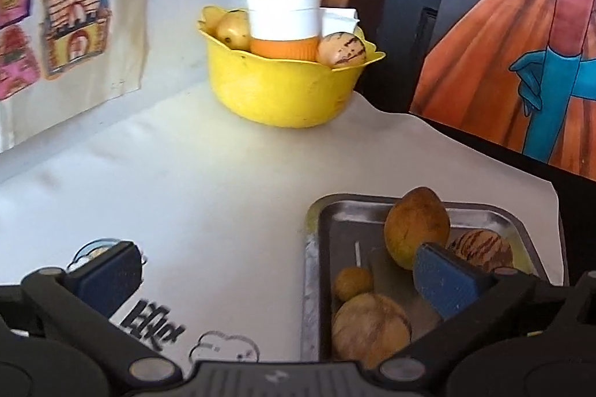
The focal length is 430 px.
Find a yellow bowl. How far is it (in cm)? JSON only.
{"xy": [268, 92], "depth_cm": 42.9}
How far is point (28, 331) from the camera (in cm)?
8.0
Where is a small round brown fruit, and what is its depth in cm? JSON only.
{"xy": [354, 282], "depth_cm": 27.5}
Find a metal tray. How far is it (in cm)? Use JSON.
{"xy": [342, 225], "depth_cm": 35.5}
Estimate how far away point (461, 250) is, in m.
0.29
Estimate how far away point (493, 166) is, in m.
0.49
